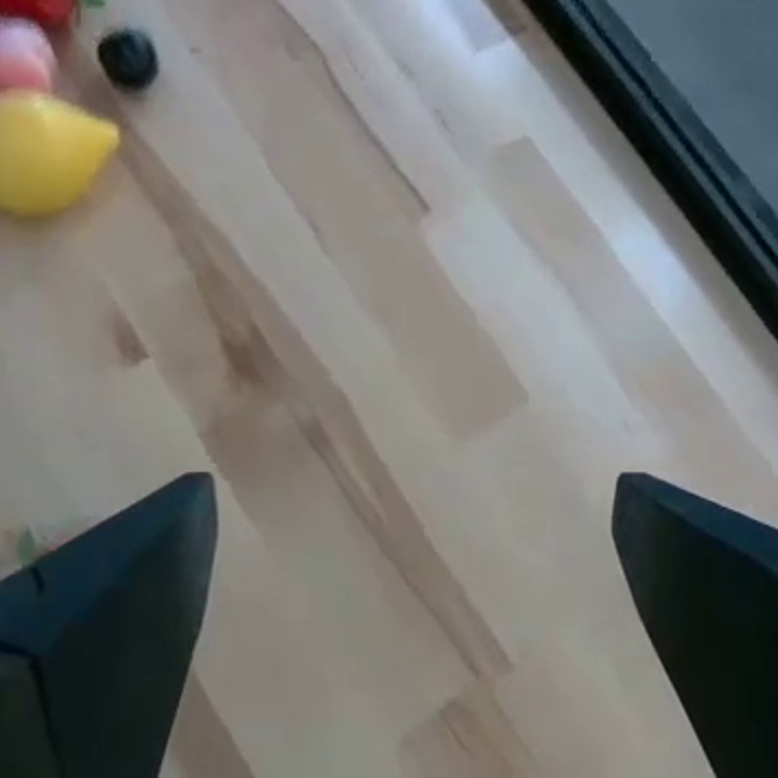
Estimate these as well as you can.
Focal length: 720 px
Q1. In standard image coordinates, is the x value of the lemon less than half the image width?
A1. yes

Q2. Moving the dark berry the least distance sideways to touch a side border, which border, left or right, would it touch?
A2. left

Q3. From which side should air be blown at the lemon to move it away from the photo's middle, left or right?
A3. right

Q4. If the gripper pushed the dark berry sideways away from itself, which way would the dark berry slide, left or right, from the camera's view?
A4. left

